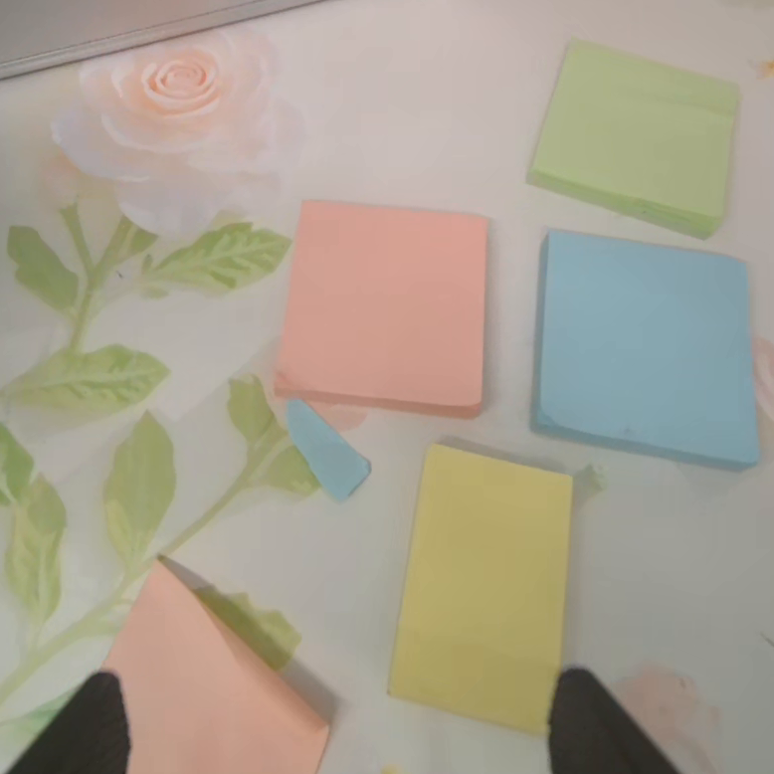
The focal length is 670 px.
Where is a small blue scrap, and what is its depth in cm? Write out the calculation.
Location: (339, 467)
Opposite edges: (286, 416), (357, 487)
Span in pixels = sqrt((357 - 286)^2 + (487 - 416)^2) = 100 px
Physical span ≈ 3.6 cm
Depth = focal length * physical span / span in pixels = 670 * 3.6 / 100 = 24.1 cm
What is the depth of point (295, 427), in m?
0.251
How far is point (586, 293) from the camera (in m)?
0.259
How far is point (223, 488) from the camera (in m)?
0.243
